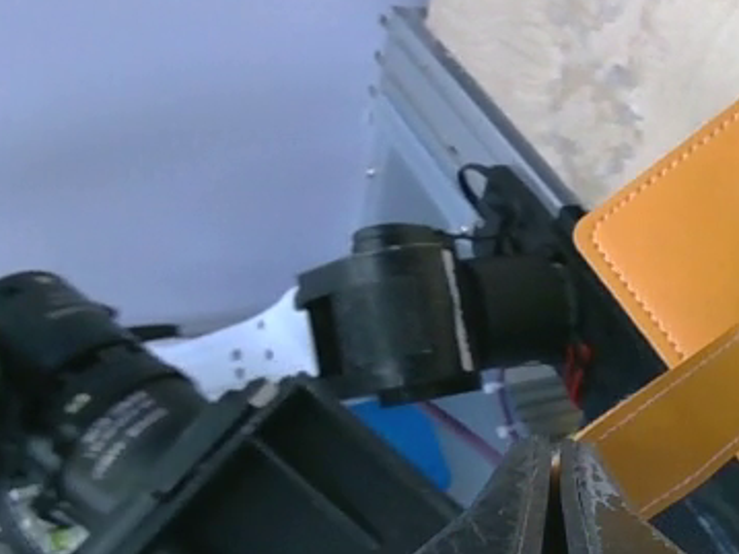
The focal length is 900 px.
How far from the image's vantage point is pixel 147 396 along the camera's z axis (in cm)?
32.1

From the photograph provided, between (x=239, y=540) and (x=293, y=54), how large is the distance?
1.584 feet

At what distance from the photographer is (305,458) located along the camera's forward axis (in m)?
0.277

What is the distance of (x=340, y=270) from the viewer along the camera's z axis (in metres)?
0.444

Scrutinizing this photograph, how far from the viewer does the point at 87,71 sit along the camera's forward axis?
2.134ft

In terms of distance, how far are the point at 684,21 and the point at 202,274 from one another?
499 mm

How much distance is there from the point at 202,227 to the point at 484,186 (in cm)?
28.0

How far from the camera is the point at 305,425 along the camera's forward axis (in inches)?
11.02

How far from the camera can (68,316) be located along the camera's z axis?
34.8 centimetres

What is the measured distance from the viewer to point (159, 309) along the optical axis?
801 millimetres

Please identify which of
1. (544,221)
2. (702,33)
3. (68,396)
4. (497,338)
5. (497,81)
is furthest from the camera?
(497,81)

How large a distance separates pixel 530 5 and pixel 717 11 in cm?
15.9

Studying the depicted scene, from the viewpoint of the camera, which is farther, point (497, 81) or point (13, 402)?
point (497, 81)

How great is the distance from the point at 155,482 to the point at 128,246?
0.486 metres

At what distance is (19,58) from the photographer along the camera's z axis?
63.1cm

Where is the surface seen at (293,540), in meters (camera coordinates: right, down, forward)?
(-0.021, 0.077, 0.271)

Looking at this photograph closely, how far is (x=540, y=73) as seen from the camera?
517mm

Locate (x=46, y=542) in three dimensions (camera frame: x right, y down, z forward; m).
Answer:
(-0.103, 0.087, 0.318)

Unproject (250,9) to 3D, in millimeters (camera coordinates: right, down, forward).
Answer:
(-78, -185, 656)

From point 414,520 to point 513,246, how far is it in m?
0.295

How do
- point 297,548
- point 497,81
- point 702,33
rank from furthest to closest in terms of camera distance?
point 497,81, point 702,33, point 297,548

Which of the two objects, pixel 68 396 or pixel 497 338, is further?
pixel 497 338

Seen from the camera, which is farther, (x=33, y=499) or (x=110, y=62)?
(x=110, y=62)
